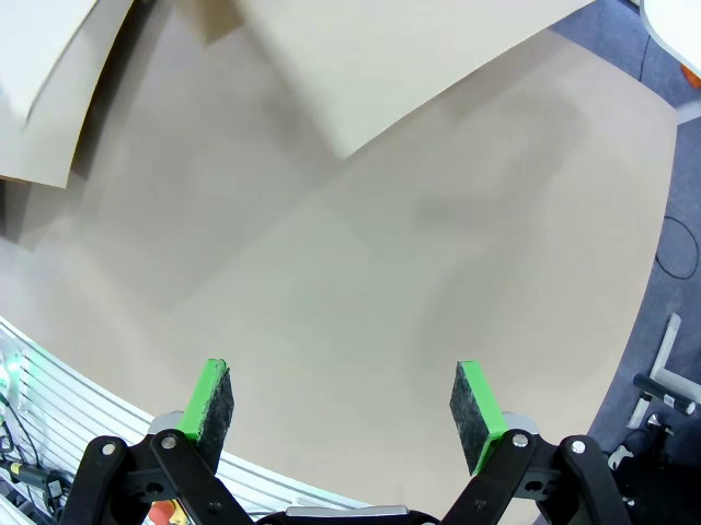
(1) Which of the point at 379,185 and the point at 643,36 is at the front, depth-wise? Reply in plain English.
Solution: The point at 379,185 is closest.
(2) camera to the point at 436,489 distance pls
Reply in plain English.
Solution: Depth: 40.5 centimeters.
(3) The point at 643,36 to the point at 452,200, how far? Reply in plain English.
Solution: They're about 164.2 centimeters apart.
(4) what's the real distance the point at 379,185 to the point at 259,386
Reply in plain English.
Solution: Best guess: 24.6 centimeters.
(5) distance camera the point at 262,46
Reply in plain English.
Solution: The depth is 38.3 centimeters.
